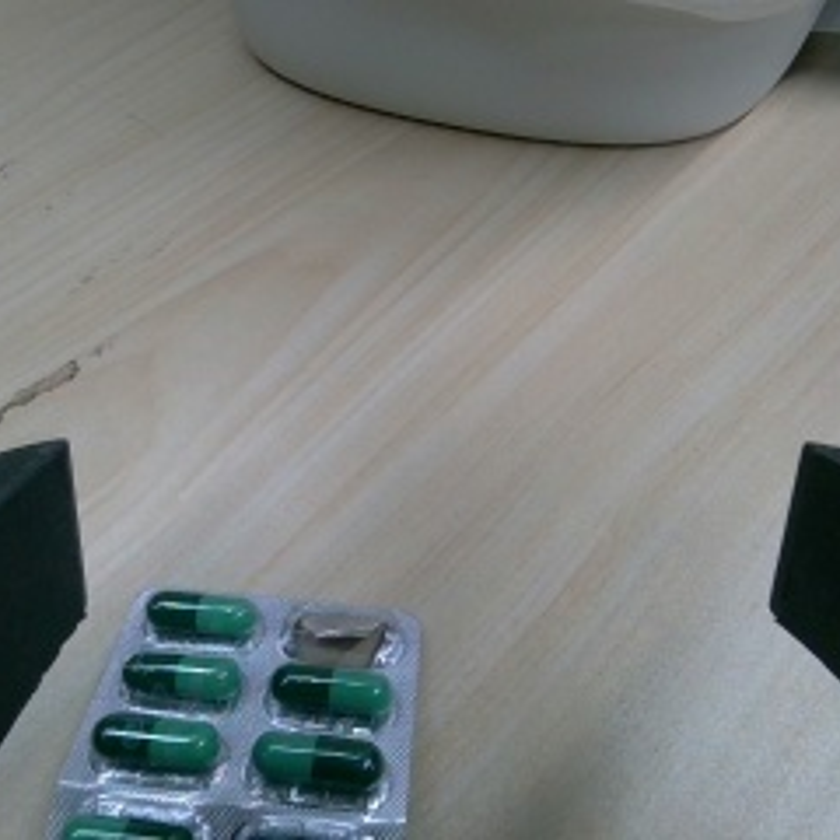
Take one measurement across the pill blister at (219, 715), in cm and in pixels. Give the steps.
Real span ≈ 5.7 cm
Endpoints: (85, 715), (414, 715)
Apparent span = 414 - 85 = 329 px
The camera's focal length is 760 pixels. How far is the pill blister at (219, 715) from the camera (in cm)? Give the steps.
Distance = focal length × real span / apparent span = 760 × 5.7 / 329 = 13.2 cm
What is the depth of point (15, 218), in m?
0.215
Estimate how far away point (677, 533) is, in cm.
15.5
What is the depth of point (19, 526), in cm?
8.0
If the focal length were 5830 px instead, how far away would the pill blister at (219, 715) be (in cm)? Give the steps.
Distance = focal length × real span / apparent span = 5830 × 5.7 / 329 = 101.0 cm
